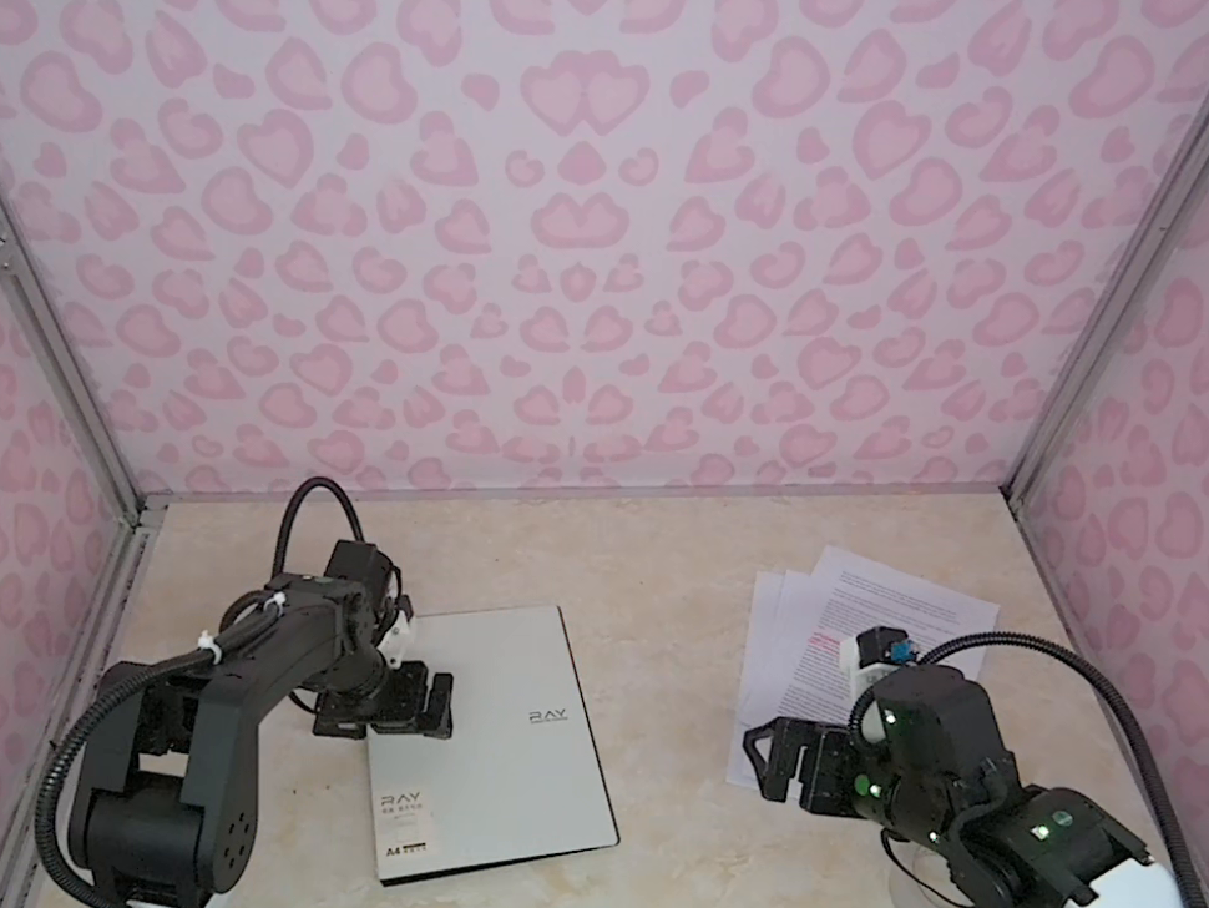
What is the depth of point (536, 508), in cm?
121.6
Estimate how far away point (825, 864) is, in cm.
91.7
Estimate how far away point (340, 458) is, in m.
1.214
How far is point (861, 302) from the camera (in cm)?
105.5
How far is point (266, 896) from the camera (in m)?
0.894
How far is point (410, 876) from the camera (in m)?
0.886
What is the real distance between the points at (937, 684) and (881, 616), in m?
0.529
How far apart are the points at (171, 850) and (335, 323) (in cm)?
69.5
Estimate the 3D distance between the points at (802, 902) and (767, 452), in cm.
57.9
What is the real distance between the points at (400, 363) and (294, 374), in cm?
12.9
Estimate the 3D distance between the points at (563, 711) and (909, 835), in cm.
43.2
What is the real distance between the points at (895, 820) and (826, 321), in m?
0.635
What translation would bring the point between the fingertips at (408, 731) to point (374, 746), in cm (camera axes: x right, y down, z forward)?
-3.5, 1.5, -0.3
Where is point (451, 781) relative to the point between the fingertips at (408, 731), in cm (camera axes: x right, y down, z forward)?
4.8, 4.7, -2.5
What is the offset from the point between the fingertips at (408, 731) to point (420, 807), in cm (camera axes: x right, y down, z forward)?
1.9, 6.7, -5.5
